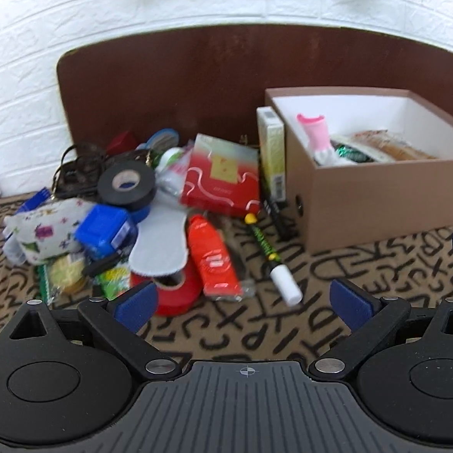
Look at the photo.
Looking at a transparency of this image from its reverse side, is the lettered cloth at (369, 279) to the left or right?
Left.
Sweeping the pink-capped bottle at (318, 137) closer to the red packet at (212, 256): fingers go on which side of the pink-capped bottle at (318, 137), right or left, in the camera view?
Right.
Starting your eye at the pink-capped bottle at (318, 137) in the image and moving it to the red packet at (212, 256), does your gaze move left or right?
Left.
